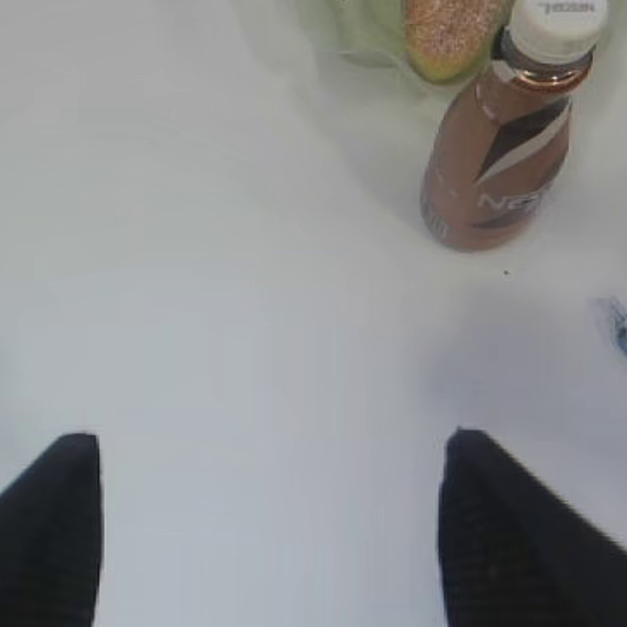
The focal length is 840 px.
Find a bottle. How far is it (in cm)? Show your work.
Position in the image: (502, 139)
Endpoints: (469, 85), (567, 134)
Size in the image = sqrt((567 - 469)**2 + (134 - 85)**2) = 110 px
Physical size ~ 4.5 cm
Depth = focal length * physical size / size in the image = 840 * 4.5 / 110 = 34.4 cm
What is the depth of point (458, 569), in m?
0.11
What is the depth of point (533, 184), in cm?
37.0
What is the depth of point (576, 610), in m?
0.08
